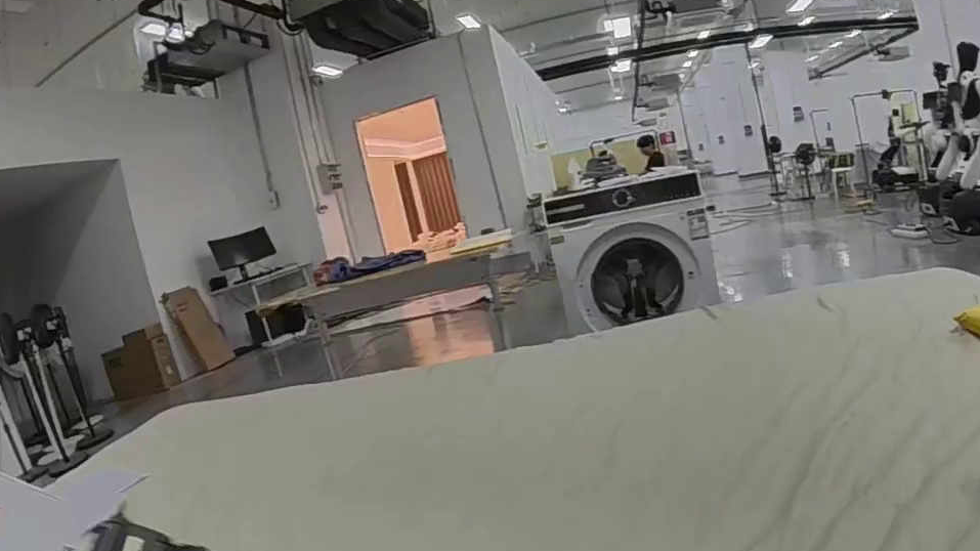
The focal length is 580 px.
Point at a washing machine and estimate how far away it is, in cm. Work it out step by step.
Pixel: (629, 241)
Opposite edges: (554, 268), (709, 231)
Apparent size = sqrt((709 - 554)**2 + (268 - 231)**2) = 159 px
Actual size ~ 59.3 cm
Depth = focal length * actual size / apparent size = 580 * 59.3 / 159 = 216.3 cm
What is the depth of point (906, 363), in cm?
67.6
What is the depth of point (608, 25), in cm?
771.4
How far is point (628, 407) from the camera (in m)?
0.774
